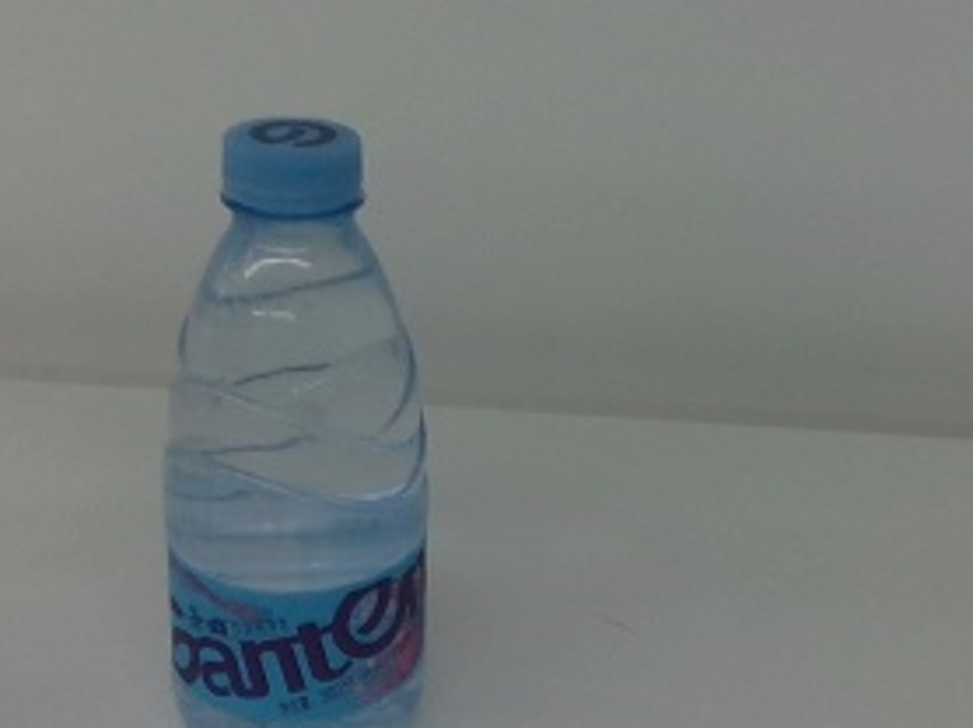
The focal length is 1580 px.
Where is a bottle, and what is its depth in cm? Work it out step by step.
Location: (295, 414)
Edge pixels: (166, 449), (425, 449)
Size in pixels = 425 - 166 = 259 px
Physical size ≈ 6.2 cm
Distance = focal length · physical size / size in pixels = 1580 · 6.2 / 259 = 37.8 cm
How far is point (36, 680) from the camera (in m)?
0.436
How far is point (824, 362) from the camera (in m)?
0.653
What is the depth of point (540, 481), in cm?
55.9
